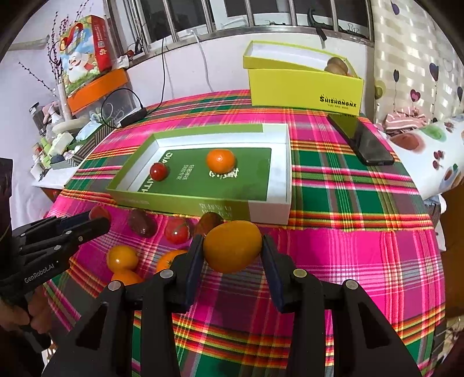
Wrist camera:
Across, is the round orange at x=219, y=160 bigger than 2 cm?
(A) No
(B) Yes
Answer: B
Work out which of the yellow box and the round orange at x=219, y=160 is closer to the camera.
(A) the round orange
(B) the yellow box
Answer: A
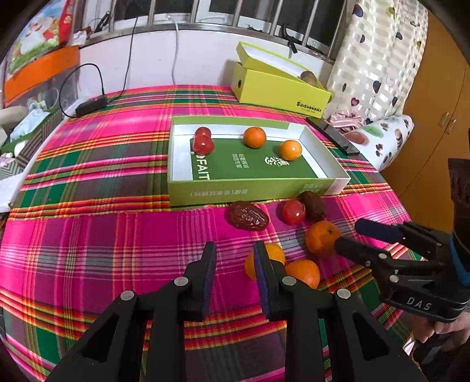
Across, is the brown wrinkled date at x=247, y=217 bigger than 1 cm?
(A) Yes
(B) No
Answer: A
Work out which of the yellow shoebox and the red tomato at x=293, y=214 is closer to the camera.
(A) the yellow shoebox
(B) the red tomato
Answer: B
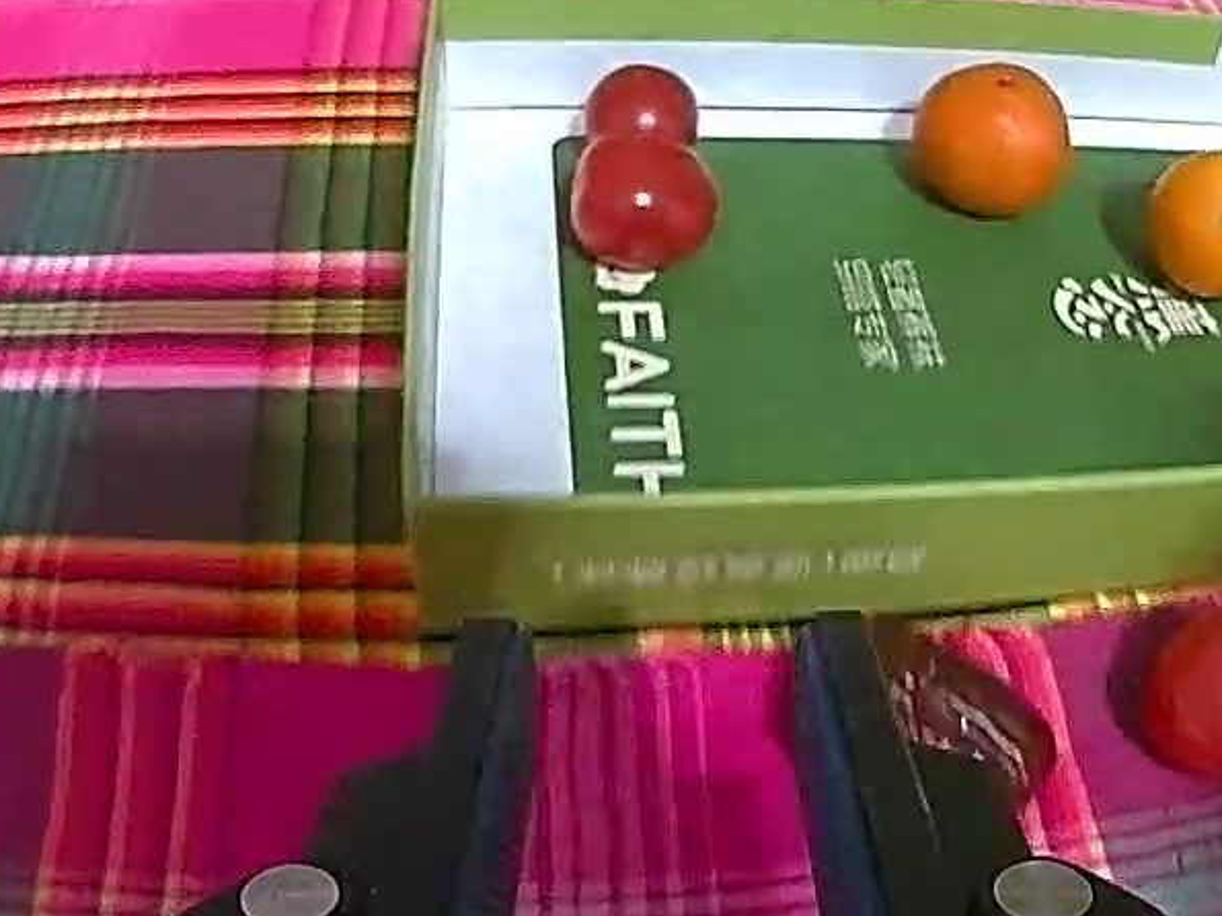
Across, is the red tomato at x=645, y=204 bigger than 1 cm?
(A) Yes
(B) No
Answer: A
